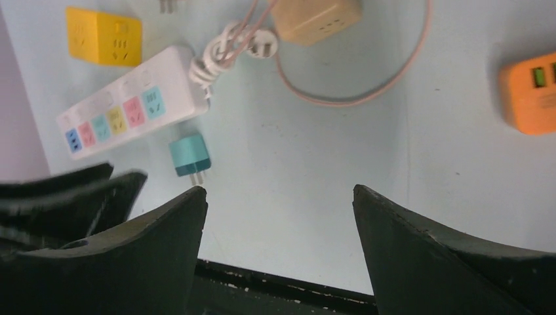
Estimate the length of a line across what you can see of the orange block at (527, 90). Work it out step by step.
Real size ≈ 4.7 cm
Edges: (527, 60), (527, 134)
Apparent size = 134 − 60 = 74 px
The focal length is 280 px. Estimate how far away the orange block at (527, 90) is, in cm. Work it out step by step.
Distance = focal length × real size / apparent size = 280 × 4.7 / 74 = 17.8 cm
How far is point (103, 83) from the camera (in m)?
0.427
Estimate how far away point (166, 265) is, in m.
0.095
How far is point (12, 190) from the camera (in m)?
0.264
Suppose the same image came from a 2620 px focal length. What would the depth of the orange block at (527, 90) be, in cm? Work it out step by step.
Distance = focal length × real size / apparent size = 2620 × 4.7 / 74 = 166.4 cm
